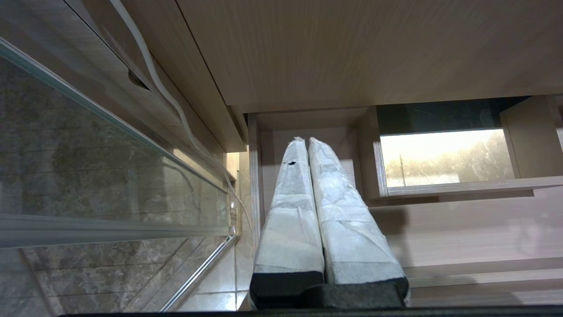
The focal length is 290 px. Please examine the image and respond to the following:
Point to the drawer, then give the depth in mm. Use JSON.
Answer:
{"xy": [462, 225], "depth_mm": 680}

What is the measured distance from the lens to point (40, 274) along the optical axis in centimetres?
83.8

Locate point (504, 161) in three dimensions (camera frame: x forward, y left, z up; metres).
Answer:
(0.733, -0.598, 0.011)

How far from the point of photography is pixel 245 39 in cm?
33.0

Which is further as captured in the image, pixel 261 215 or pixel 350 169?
pixel 350 169

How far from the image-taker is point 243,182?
0.960 m

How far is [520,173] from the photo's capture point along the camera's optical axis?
692 mm

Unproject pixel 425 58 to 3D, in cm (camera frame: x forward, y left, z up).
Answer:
(39.1, -20.7, 15.0)

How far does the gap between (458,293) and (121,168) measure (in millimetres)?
581

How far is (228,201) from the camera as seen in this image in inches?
35.10

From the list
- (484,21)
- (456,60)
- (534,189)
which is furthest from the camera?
(534,189)

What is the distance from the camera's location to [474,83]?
48.2 cm

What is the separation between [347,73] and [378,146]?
23.4 centimetres

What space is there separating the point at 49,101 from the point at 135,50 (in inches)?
3.74

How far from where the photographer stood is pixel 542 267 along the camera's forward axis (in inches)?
23.64

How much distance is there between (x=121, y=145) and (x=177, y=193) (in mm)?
165

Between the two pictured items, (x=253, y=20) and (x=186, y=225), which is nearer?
(x=253, y=20)

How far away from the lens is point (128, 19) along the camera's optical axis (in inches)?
9.04
